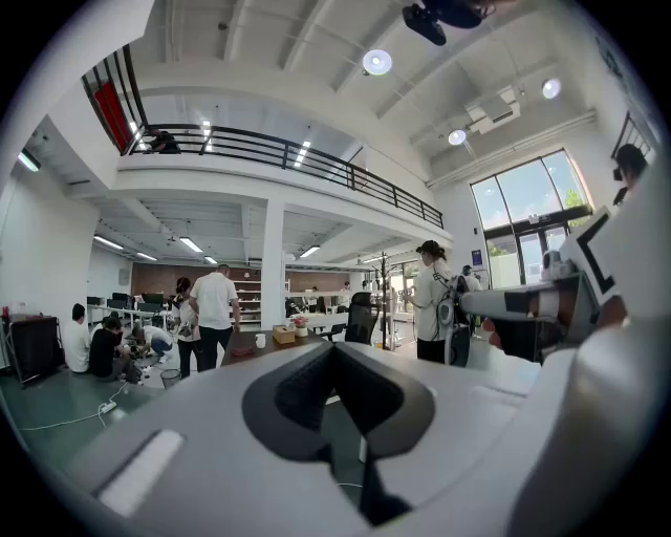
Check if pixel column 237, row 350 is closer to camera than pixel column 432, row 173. yes
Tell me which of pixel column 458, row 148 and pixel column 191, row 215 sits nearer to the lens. pixel column 191, row 215
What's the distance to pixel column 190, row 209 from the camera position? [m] about 2.11 meters
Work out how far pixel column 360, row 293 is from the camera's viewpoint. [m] about 1.92 meters
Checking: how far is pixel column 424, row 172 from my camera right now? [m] about 4.50 meters
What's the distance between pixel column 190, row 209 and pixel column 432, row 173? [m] about 7.13 meters
